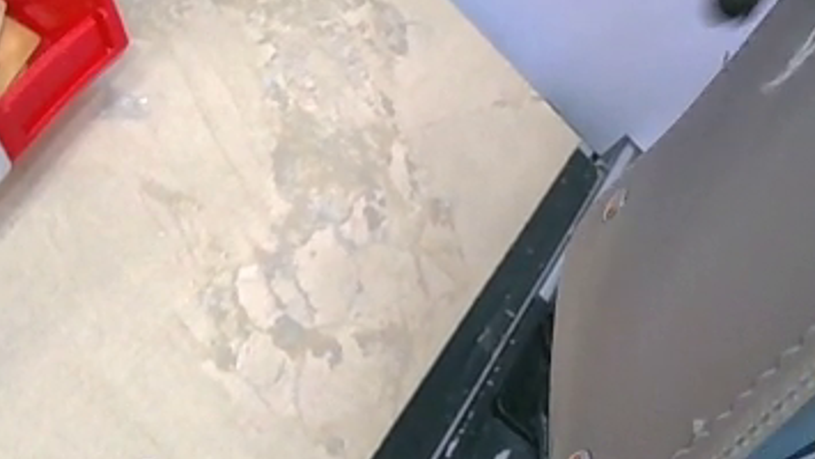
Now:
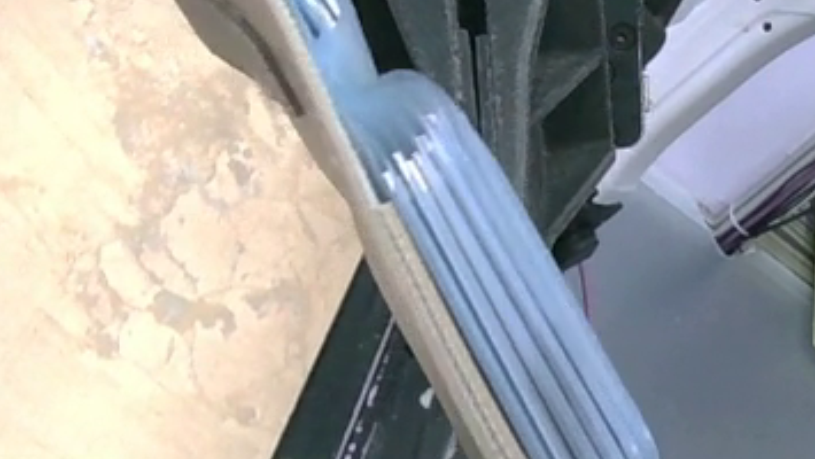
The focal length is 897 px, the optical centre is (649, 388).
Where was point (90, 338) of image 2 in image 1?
[213, 349]
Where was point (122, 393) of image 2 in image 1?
[231, 405]
